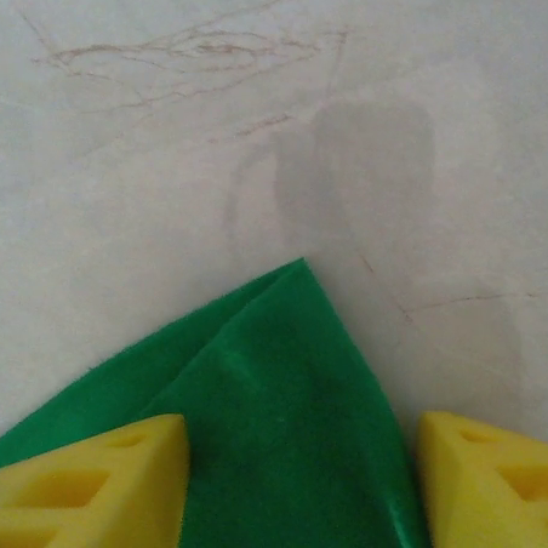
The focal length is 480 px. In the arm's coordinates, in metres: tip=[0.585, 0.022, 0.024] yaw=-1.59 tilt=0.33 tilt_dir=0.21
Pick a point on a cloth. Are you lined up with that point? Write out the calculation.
Cloth: pixel (301, 460)
Where the gripper would land: (301, 438)
Error right in the picture ≈ 0.000 m
Error up in the picture ≈ -0.002 m
Picture right, in the arm's axes = (cos(yaw), sin(yaw)) = (cos(-1.59), sin(-1.59)) = (-0.019, -1.000)
Picture up, in the arm's axes = (-sin(yaw), cos(yaw)) = (1.000, -0.019)
Move = error right × picture right + error up × picture up = 0.000 × (-0.019, -1.000) + (-0.002) × (1.000, -0.019) = (-0.002, 0.000) m
New position = tip + move = (0.585, 0.022) + (-0.002, 0.000) = (0.583, 0.022) m
Length of the move = √((-0.002)² + 0.000²) = 0.002 m
Lined up (within 0.02 m)? 0.002 < 0.02, so yes
